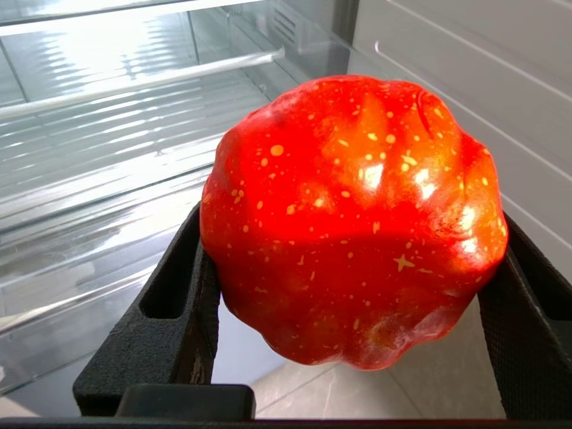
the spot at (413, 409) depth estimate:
106.6cm
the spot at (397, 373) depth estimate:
111.2cm
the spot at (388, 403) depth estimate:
109.9cm
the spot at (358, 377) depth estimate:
112.7cm
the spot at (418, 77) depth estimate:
40.4cm
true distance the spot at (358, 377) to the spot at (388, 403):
11.1cm
